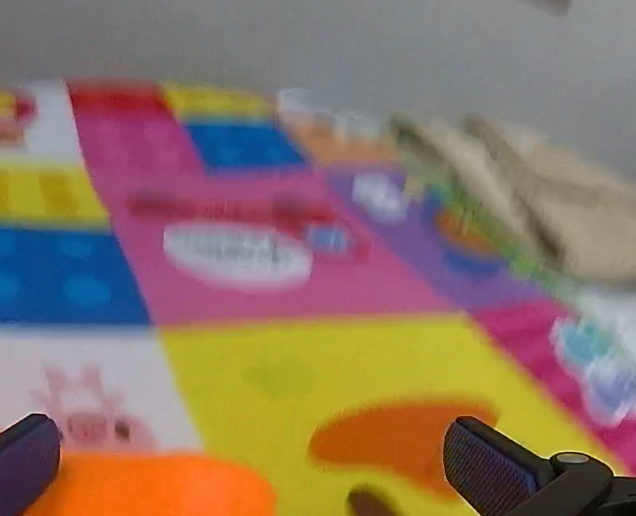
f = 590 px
[INFO] the spot at pixel (150, 185) depth (from camera): 14 inches.
[INFO] dist the spot at pixel (76, 179) to the spot at pixel (40, 274): 4 inches.
[INFO] the spot at pixel (273, 247) z distance from camera: 12 inches.
